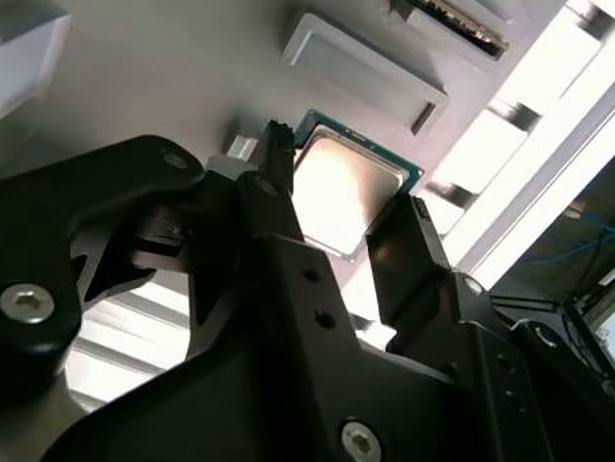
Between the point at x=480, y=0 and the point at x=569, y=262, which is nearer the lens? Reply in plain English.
Should be the point at x=480, y=0.
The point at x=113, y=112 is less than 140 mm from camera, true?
No
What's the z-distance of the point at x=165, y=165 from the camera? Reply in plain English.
Roughly 104 mm from the viewpoint.
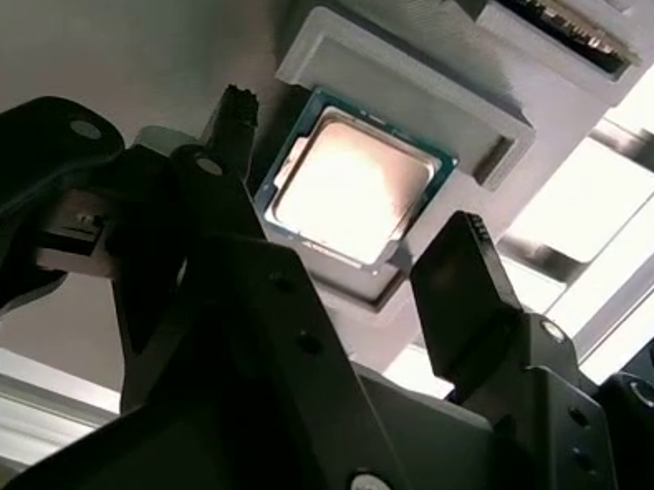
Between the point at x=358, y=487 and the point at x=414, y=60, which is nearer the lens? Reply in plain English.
Should be the point at x=358, y=487.
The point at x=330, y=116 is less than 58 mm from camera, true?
No
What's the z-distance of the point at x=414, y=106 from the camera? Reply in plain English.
Roughly 143 mm from the viewpoint.
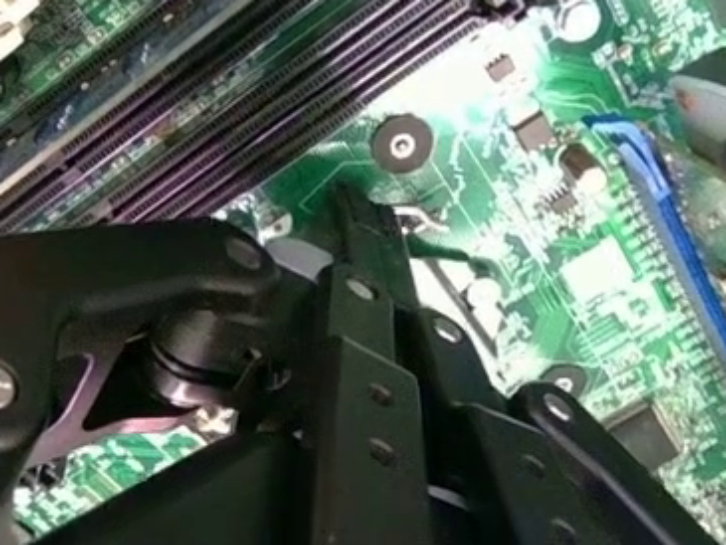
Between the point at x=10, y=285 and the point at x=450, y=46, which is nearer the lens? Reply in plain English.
Should be the point at x=10, y=285.
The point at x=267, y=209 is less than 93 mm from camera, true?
No
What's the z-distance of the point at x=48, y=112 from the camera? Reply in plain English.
Roughly 131 mm from the viewpoint.
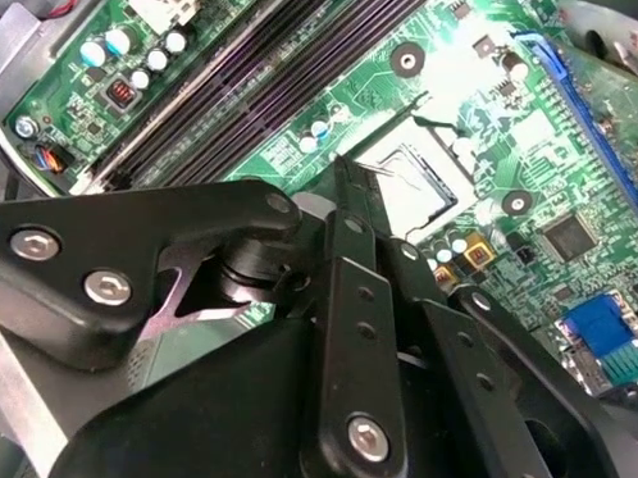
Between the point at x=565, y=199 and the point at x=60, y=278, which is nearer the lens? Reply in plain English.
Should be the point at x=60, y=278.
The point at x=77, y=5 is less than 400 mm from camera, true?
Yes
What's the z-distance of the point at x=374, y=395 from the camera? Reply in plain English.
Roughly 72 mm from the viewpoint.
